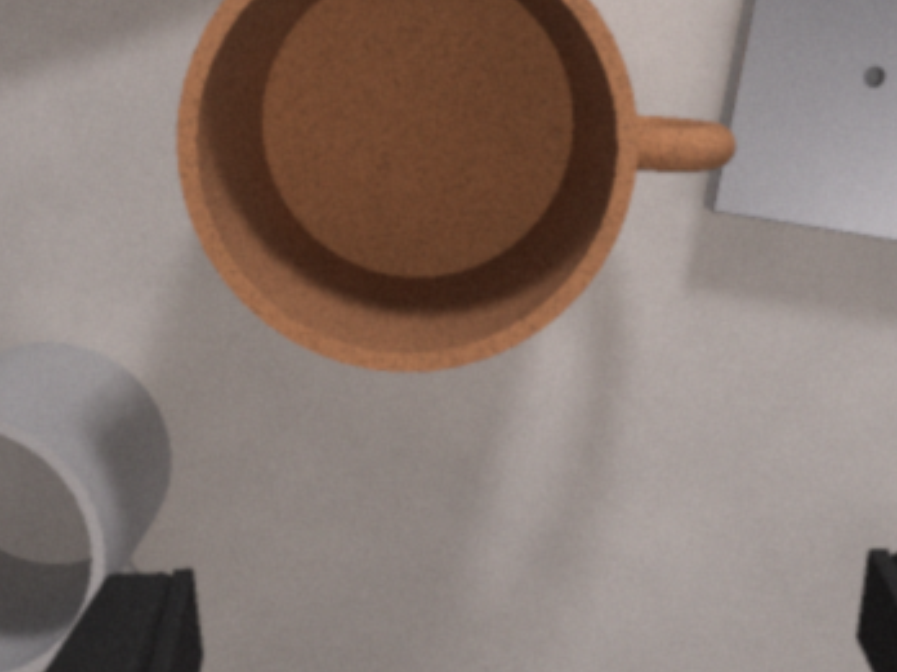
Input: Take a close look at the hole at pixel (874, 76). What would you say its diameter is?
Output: roughly 0.6 cm
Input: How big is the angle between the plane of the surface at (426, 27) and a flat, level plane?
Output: roughly 0 degrees
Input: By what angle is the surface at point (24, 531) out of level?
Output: roughly 0 degrees
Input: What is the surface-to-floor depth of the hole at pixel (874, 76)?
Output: roughly 0.5 cm
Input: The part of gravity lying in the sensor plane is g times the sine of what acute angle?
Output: roughly 12 degrees
